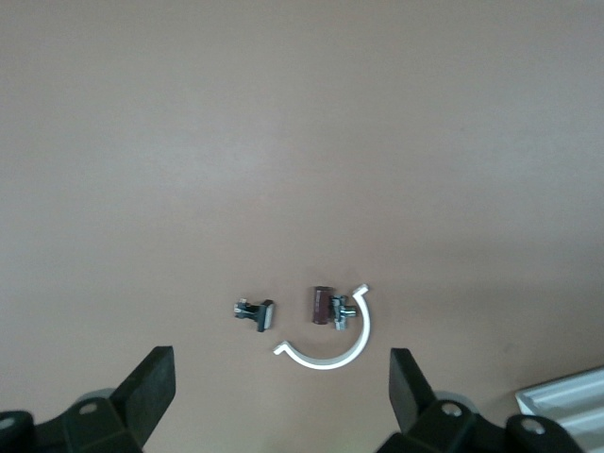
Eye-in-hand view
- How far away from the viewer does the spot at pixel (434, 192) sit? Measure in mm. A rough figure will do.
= 614
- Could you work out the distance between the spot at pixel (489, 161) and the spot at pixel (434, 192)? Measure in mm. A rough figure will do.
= 102
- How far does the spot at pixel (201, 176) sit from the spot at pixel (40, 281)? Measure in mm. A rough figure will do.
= 373
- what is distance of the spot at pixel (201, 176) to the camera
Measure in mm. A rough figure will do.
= 639
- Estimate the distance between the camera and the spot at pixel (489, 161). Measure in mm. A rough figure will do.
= 602
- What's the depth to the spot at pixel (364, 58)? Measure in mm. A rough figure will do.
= 599
